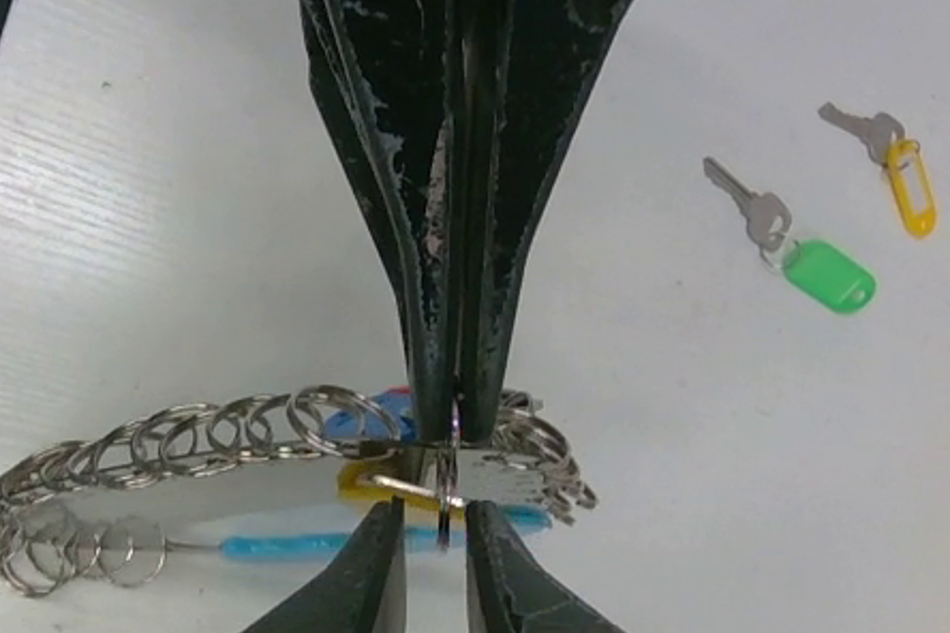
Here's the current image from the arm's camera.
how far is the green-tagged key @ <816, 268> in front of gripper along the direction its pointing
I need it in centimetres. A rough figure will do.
Close to 21 centimeters.

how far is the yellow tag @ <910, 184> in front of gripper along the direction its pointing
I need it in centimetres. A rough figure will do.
Close to 26 centimeters.

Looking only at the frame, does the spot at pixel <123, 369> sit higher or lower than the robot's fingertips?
The spot at pixel <123, 369> is higher in the frame.

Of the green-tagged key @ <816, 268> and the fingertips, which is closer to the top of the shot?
The green-tagged key @ <816, 268> is nearer the top of the shot than the fingertips.

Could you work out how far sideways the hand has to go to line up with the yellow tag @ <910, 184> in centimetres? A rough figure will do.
Something like 23 centimeters to the right.

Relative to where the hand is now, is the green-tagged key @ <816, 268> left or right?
My answer: right.

